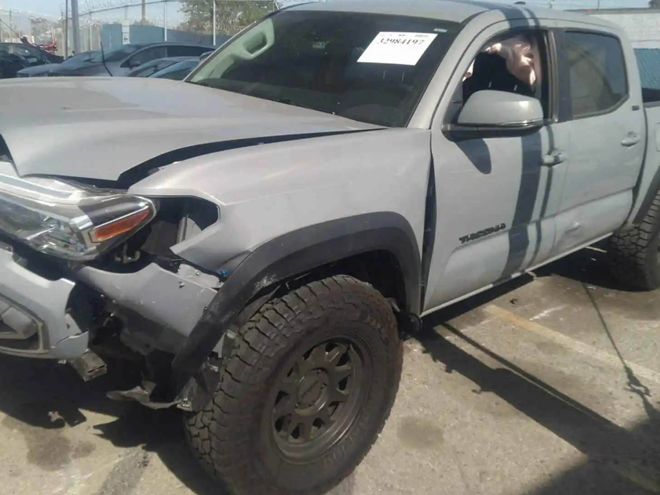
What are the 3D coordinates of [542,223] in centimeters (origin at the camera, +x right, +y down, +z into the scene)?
(115, -13, 366)

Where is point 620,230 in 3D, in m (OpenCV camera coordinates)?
(1.99, -0.12, 4.67)

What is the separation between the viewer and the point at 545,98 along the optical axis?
3.53 m

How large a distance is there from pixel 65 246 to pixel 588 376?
9.48 ft

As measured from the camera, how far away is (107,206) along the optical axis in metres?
2.02

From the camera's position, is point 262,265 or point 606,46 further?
point 606,46

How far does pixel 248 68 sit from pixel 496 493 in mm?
2432

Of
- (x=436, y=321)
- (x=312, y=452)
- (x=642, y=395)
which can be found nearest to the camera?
(x=312, y=452)

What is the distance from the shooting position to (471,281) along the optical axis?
3284 mm

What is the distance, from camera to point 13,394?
3087 mm

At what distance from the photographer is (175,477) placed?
266 cm

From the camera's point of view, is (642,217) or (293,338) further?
(642,217)

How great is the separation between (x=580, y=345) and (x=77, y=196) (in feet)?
10.4

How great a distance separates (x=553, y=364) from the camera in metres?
3.86

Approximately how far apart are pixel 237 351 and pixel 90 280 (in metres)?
0.51

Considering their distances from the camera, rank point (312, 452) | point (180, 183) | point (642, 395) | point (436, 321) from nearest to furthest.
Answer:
point (180, 183) < point (312, 452) < point (642, 395) < point (436, 321)

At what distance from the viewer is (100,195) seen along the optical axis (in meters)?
2.05

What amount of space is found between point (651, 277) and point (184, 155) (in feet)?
12.9

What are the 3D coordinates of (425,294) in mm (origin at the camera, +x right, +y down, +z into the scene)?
(421, 209, 2999)

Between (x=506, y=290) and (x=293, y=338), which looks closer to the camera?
(x=293, y=338)

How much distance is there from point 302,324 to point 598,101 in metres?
2.61

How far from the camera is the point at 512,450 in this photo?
303 cm

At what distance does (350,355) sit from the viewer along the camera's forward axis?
2.62 meters
